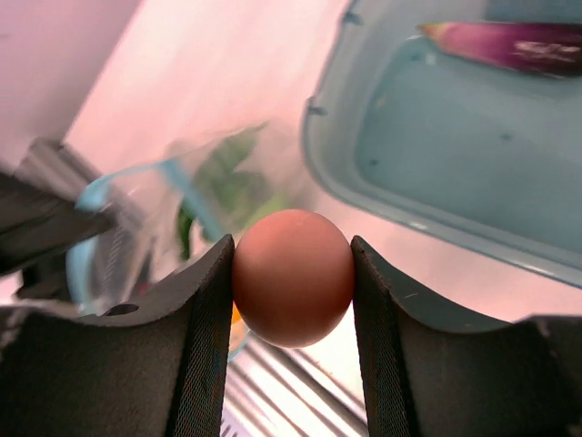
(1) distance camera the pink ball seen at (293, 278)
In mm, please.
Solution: It's roughly 119 mm from the lens.
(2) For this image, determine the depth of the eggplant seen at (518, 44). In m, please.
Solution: It's 0.334 m away.
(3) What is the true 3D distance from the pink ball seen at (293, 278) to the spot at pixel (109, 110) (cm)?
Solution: 57.2 cm or so.
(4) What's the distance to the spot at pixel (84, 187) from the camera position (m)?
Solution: Depth: 0.544 m.
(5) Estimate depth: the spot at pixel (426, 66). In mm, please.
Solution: About 399 mm from the camera.
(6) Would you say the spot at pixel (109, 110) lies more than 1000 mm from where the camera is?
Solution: No
